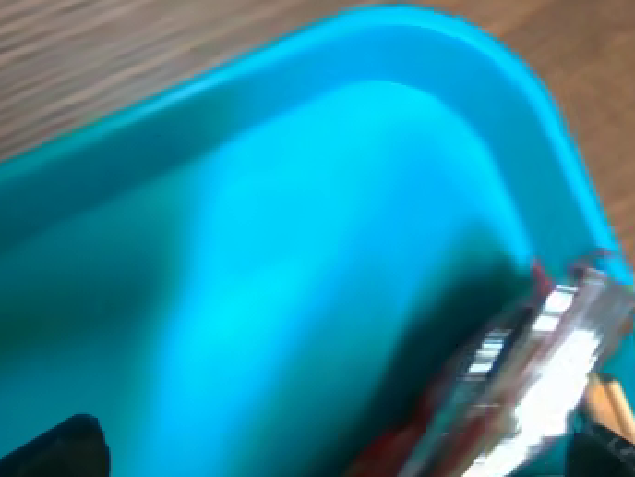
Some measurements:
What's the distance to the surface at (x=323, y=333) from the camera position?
around 149 mm

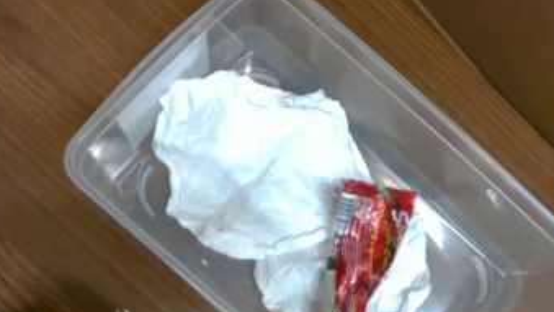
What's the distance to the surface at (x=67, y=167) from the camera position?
around 305 mm

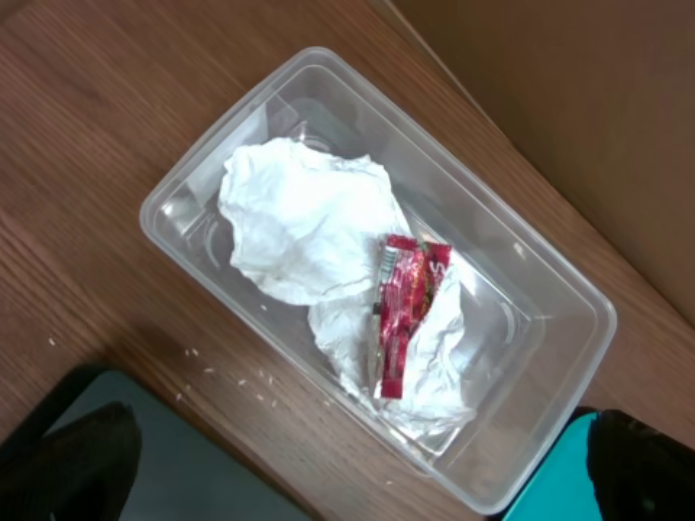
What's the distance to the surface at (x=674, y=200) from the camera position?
around 386 mm

